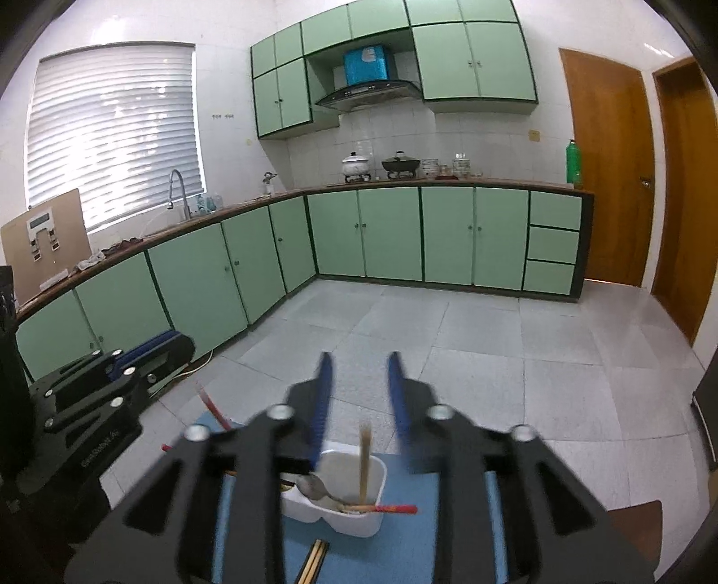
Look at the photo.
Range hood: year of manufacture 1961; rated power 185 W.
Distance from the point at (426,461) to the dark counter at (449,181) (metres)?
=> 1.77
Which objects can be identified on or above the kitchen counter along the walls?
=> A faucet, two pots, a bottle, some jars, a range hood and wall cabinets can be seen.
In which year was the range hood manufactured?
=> In 1961.
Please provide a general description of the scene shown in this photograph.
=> The photograph shows a spacious kitchen with a long, curving run of cabinets, a window covered by blinds, and a tiled floor. In the foreground, black gripper jaws extend over a blue surface holding a white container with utensils. Two wooden doors are visible on the right.
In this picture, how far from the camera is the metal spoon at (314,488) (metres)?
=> 0.21
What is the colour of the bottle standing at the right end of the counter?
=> The bottle is green.
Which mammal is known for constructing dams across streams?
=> The beaver.
